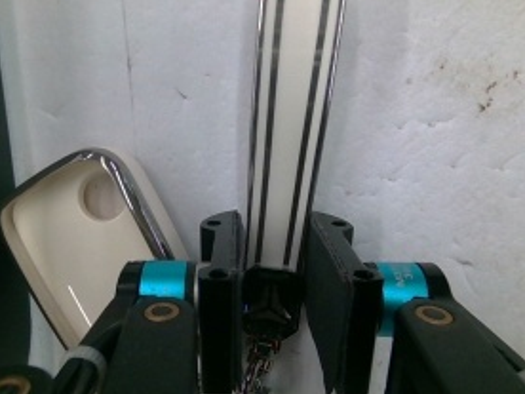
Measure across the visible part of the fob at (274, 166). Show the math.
Physical size ≈ 1.3 cm
Edge pixels: (250, 165), (316, 170)
Apparent size = sqrt((316 - 250)^2 + (170 - 165)^2) = 66 px
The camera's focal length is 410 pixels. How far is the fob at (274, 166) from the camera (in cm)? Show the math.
Distance from the camera = focal length * physical size / apparent size = 410 * 1.3 / 66 = 8.1 cm
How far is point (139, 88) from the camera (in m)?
0.110
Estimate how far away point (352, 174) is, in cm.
10.5
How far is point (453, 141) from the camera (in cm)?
10.1
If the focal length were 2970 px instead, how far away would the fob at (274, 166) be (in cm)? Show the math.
Distance from the camera = focal length * physical size / apparent size = 2970 * 1.3 / 66 = 58.5 cm
